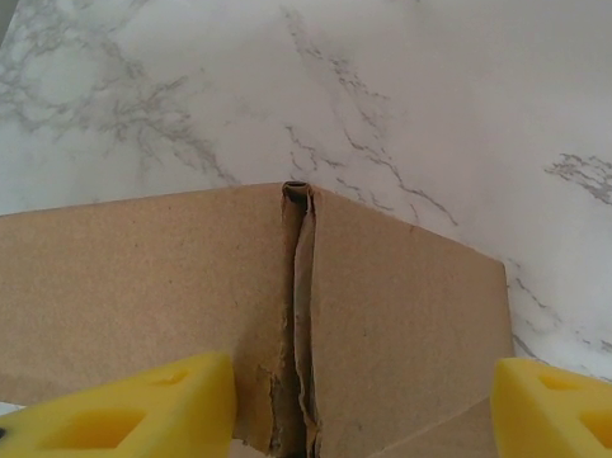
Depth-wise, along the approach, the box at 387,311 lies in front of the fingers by 2.3 centimetres.
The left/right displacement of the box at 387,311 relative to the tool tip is 0.5 centimetres right.
